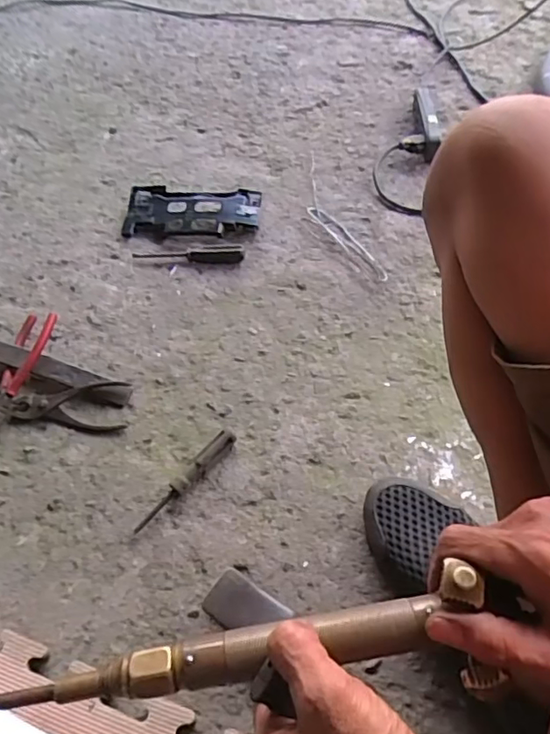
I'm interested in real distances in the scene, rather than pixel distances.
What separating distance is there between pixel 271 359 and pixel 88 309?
27.4 cm

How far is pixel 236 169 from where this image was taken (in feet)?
3.169

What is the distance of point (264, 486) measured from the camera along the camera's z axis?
658 millimetres

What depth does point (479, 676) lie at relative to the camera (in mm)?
297

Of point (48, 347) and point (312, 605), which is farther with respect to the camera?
point (48, 347)

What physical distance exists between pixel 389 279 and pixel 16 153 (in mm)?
703

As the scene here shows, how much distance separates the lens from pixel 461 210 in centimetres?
37.4

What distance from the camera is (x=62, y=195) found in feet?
3.133

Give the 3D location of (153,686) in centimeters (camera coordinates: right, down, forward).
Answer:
(-6.6, 17.3, 31.4)

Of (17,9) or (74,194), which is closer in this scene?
(74,194)

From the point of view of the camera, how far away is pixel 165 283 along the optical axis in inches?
32.87

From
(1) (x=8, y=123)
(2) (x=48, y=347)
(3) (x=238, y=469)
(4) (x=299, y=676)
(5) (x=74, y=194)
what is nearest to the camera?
(4) (x=299, y=676)

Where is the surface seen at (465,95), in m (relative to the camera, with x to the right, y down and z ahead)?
(0.348, -0.495, 1.060)

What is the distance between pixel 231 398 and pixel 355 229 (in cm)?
33.5

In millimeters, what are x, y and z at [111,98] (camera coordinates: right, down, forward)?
(-310, -509, 1100)

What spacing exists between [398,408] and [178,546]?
0.304m

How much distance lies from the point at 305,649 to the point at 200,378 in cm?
49.4

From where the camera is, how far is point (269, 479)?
2.174 ft

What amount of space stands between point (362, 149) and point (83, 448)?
2.175ft

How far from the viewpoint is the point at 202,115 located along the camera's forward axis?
1.056 meters

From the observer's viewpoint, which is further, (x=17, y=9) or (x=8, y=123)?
(x=17, y=9)

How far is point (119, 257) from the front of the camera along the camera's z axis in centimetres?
86.6

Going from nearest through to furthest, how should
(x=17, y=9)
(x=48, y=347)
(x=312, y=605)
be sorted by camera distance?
(x=312, y=605)
(x=48, y=347)
(x=17, y=9)
